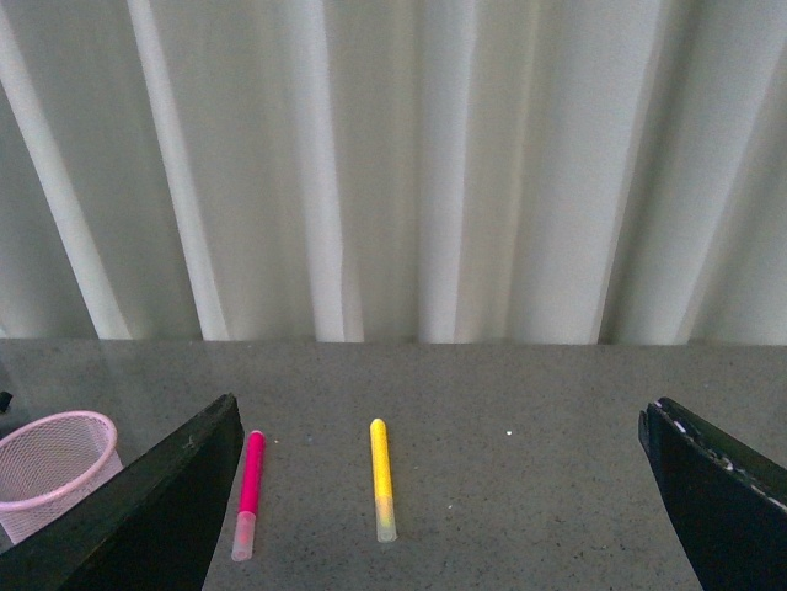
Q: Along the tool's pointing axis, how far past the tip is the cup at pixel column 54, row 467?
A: 0.191m forward.
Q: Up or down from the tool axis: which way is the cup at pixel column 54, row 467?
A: You'd move down.
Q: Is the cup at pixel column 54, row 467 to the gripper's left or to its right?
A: Left for the cup at pixel column 54, row 467.
